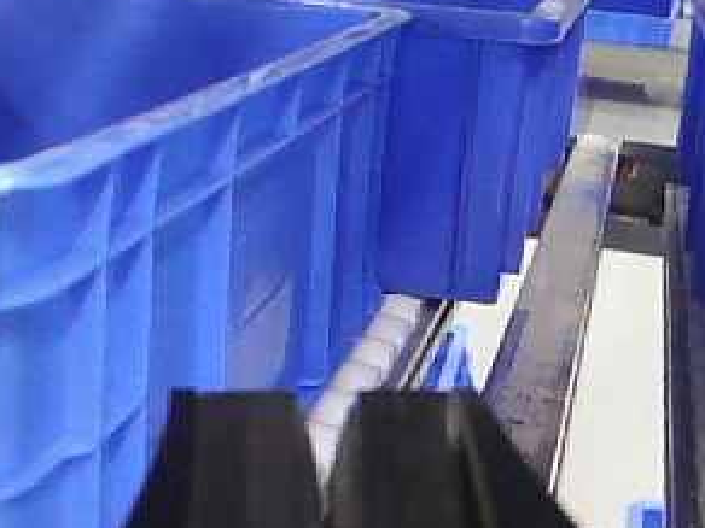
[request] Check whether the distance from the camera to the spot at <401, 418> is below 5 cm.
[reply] nope
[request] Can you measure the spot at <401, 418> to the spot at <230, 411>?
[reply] The actual distance between the spot at <401, 418> and the spot at <230, 411> is close to 1.6 cm.
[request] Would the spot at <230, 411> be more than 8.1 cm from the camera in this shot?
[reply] yep
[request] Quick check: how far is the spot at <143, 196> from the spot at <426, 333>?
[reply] In the real scene, the spot at <143, 196> and the spot at <426, 333> are separated by 38.7 cm, point to point.
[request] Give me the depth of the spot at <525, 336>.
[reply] Along the camera's viewing axis, the spot at <525, 336> is 59.9 cm out.
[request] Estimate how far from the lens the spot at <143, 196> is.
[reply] The distance from the camera to the spot at <143, 196> is 31.9 cm.
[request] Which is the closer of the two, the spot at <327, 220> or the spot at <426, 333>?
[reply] Comparing how far the spot at <327, 220> and the spot at <426, 333> are from the camera, the nearer is the spot at <327, 220>.
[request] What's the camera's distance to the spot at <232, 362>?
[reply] In this image, the depth of the spot at <232, 362> is roughly 44.5 cm.
